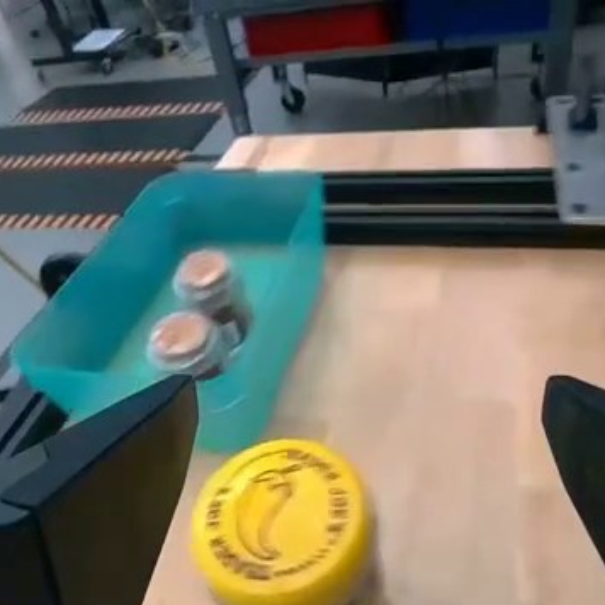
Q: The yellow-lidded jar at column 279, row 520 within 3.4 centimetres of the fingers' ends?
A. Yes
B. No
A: B. No
